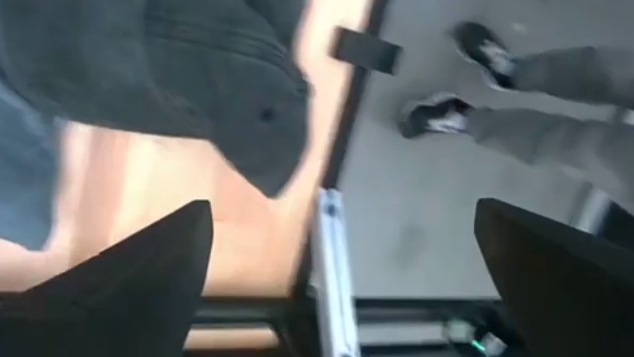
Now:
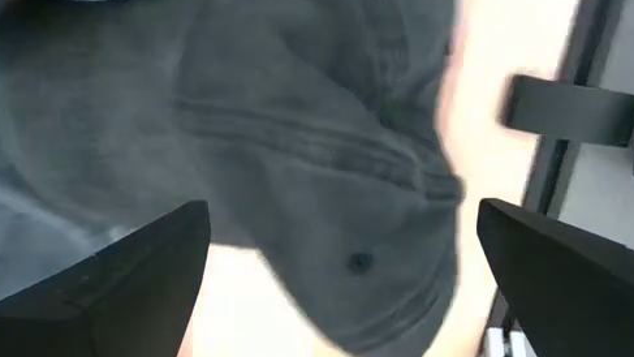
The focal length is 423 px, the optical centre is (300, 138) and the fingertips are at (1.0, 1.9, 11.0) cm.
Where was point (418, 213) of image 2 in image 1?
[293, 94]
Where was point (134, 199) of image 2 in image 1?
[95, 88]
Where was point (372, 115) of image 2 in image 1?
[274, 31]
